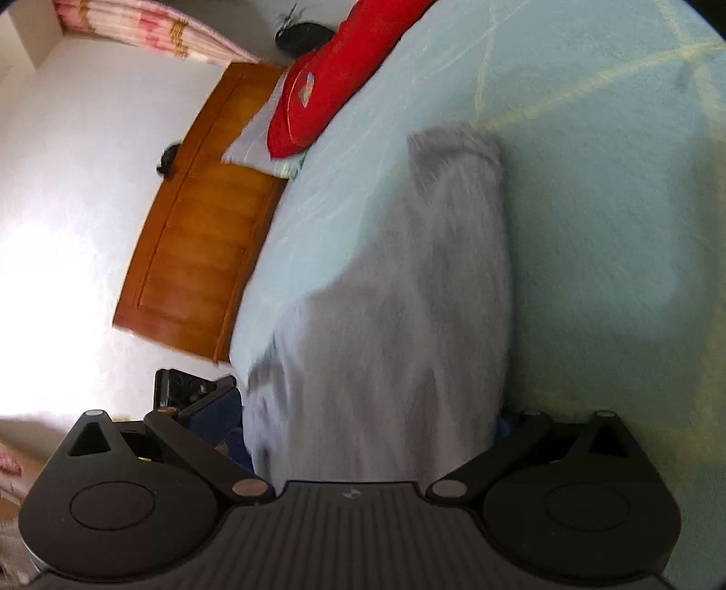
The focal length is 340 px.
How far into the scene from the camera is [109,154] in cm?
117.9

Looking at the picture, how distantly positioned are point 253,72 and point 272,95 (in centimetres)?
24.9

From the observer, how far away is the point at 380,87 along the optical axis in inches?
19.96

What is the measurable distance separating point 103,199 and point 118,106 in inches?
20.75

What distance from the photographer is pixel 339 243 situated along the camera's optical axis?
0.41 m

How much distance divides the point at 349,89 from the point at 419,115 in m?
0.50

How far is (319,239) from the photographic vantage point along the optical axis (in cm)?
49.9

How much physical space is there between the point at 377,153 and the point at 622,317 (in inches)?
14.30

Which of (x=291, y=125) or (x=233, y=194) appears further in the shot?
(x=233, y=194)

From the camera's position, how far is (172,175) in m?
1.26

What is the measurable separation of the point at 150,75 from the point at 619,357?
209.8cm

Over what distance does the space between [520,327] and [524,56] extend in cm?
20.6

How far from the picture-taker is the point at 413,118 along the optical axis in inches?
12.68

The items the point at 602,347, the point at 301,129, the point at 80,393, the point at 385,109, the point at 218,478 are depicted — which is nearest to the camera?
the point at 218,478

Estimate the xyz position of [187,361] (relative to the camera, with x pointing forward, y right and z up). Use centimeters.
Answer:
(142.1, -81.5, -23.3)

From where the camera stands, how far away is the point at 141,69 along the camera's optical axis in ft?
3.86

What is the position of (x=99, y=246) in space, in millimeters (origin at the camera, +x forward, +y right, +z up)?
(1206, -1221, 308)

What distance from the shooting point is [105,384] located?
1242mm

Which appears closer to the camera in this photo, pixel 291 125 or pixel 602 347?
pixel 602 347

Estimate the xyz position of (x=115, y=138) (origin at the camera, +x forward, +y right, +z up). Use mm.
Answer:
(1184, -1224, 866)

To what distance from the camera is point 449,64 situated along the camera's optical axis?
0.28m

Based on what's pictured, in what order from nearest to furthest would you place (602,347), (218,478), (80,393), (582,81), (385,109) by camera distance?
(218,478) < (602,347) < (582,81) < (385,109) < (80,393)

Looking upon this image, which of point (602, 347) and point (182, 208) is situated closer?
point (602, 347)
